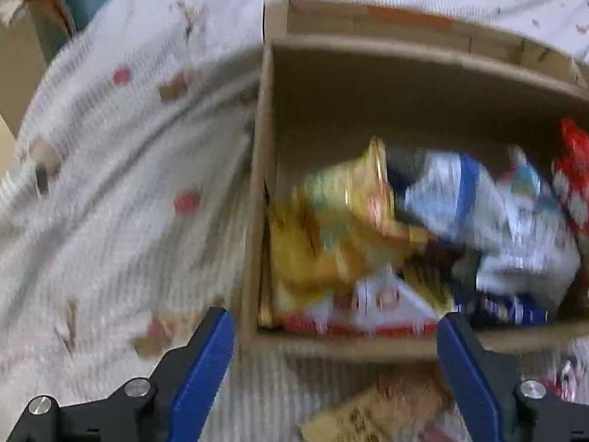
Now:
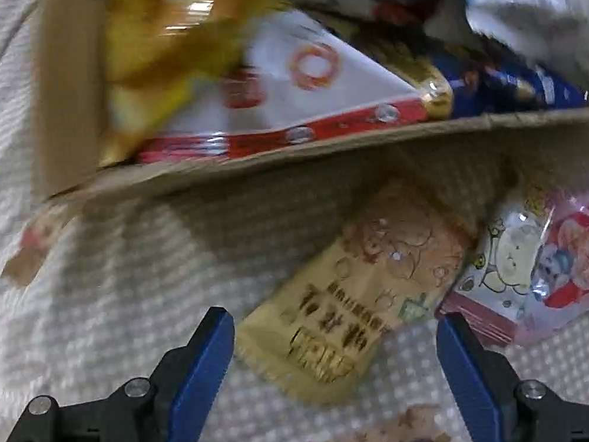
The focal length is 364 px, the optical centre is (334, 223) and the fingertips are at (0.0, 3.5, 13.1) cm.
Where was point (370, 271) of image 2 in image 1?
[388, 404]
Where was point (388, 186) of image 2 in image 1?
[409, 362]
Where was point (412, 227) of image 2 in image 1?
[416, 382]
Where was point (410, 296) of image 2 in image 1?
[406, 422]
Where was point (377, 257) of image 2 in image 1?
[393, 397]
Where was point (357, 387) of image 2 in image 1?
out of view
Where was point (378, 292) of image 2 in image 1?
[390, 417]
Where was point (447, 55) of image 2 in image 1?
[461, 287]
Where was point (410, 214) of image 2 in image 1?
[417, 377]
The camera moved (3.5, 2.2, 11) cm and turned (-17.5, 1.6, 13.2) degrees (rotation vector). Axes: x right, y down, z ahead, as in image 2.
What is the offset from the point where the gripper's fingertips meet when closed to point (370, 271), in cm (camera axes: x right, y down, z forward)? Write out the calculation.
Match in image 1: (388, 404)
Lens distortion: too large to triangulate
Depth ≈ 13.8 cm
Right of the camera = (x - centre x) * depth / focal length = (370 - 334) * 13.8 / 364 = 1.4 cm
Down from the camera = (y - centre y) * depth / focal length = (271 - 223) * 13.8 / 364 = 1.8 cm
Offset = (right, down, depth) - fingertips = (1.4, 1.8, 13.8) - (0.0, 3.5, 13.1) = (1.4, -1.7, 0.7) cm
Between the fingers? maybe
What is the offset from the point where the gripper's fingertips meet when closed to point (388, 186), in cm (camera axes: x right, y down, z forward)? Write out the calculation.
Match in image 1: (409, 362)
Lens distortion: too large to triangulate
Depth ≈ 15.3 cm
Right of the camera = (x - centre x) * depth / focal length = (388 - 334) * 15.3 / 364 = 2.3 cm
Down from the camera = (y - centre y) * depth / focal length = (186 - 223) * 15.3 / 364 = -1.6 cm
Offset = (right, down, depth) - fingertips = (2.3, -1.6, 15.3) - (0.0, 3.5, 13.1) = (2.3, -5.1, 2.2) cm
Between the fingers? no
